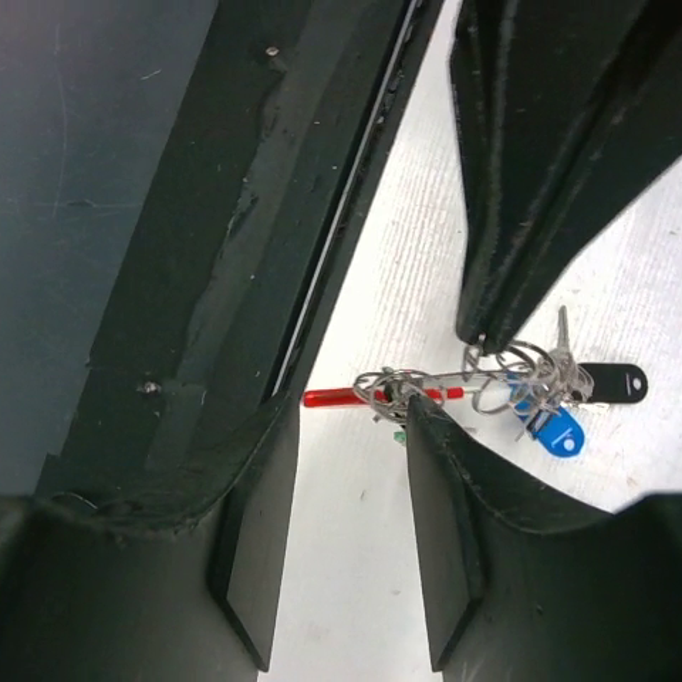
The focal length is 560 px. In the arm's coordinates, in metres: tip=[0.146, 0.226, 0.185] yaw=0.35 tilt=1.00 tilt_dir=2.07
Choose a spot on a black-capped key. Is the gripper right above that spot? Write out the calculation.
Black-capped key: at (614, 381)
Going straight down, the gripper lands at: (426, 408)
Error right in the image ≈ 0.103 m
Error up in the image ≈ 0.014 m
Image right, in the arm's axes = (cos(yaw), sin(yaw)) = (cos(0.35), sin(0.35)) = (0.939, 0.343)
Image up, in the arm's axes = (-sin(yaw), cos(yaw)) = (-0.343, 0.939)
Move = error right * image right + error up * image up = 0.103 * (0.939, 0.343) + 0.014 * (-0.343, 0.939) = (0.092, 0.048) m
New position = tip + move = (0.146, 0.226) + (0.092, 0.048) = (0.238, 0.274) m
Length of the move = sqrt(0.092^2 + 0.048^2) = 0.104 m
Lined up (within 0.02 m)? 0.104 >= 0.02, so no
